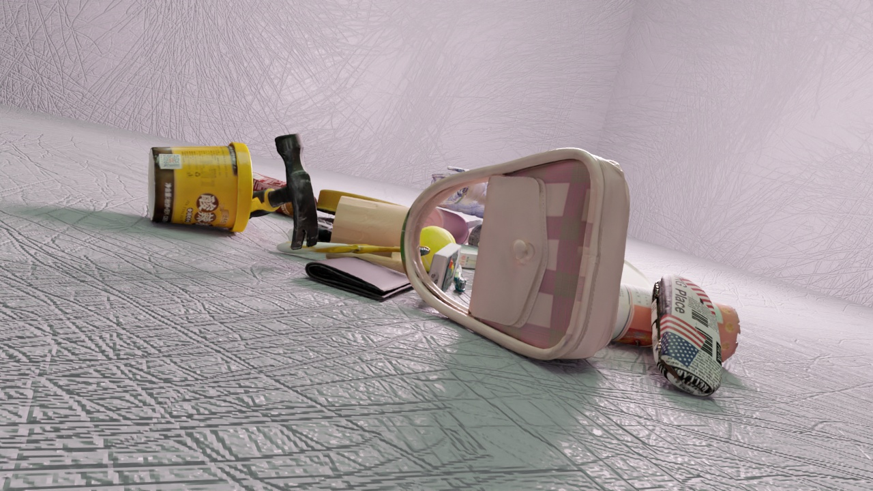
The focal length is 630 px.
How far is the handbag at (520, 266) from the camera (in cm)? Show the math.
Edges: (400, 245), (626, 245)
Actual size ≈ 22.5 cm
Size in the image = 626 - 400 = 226 px
Distance = focal length × actual size / size in the image = 630 × 22.5 / 226 = 62.7 cm
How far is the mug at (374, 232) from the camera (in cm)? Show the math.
Edges: (332, 230), (400, 242)
Actual size ≈ 9.4 cm
Size in the image = √((400 - 332)² + (242 - 230)²) = 69 px
Distance = focal length × actual size / size in the image = 630 × 9.4 / 69 = 85.8 cm
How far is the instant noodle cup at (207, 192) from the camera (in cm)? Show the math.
Edges: (148, 188), (252, 188)
Actual size ≈ 13.5 cm
Size in the image = 252 - 148 = 104 px
Distance = focal length × actual size / size in the image = 630 × 13.5 / 104 = 81.8 cm
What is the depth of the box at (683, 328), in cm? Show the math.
Edges: (684, 278), (690, 393)
Actual size ≈ 11.6 cm
Size in the image = √((690 - 684)² + (393 - 278)²) = 115 px
Distance = focal length × actual size / size in the image = 630 × 11.6 / 115 = 63.5 cm
